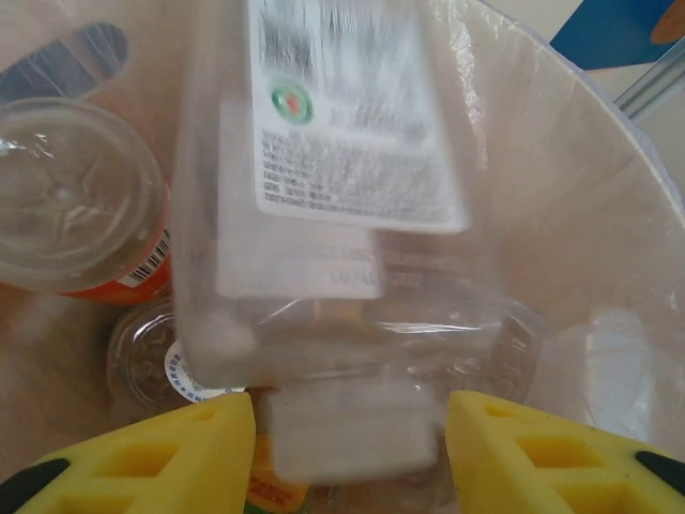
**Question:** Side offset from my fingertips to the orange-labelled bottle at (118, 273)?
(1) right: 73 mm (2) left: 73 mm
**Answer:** (2) left: 73 mm

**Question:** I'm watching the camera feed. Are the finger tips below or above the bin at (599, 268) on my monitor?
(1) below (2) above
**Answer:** (1) below

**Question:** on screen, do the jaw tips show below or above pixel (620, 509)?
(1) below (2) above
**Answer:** (2) above

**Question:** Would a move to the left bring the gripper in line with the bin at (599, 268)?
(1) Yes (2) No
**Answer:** (2) No

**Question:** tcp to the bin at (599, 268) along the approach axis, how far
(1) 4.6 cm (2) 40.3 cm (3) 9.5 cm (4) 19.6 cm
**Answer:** (3) 9.5 cm

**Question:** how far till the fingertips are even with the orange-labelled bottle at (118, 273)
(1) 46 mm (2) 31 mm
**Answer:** (1) 46 mm

